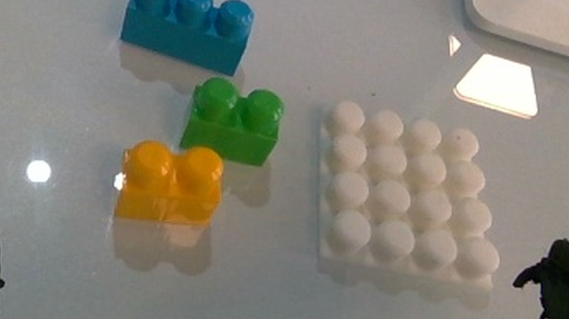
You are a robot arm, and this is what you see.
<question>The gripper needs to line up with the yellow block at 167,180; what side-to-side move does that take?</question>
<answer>left 3.1 cm</answer>
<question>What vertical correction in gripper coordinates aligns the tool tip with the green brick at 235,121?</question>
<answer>down 15.9 cm</answer>
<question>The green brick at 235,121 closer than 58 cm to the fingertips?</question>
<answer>yep</answer>
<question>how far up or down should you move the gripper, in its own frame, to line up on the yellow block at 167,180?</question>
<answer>down 16.5 cm</answer>
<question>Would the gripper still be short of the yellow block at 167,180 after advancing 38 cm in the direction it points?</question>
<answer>nope</answer>
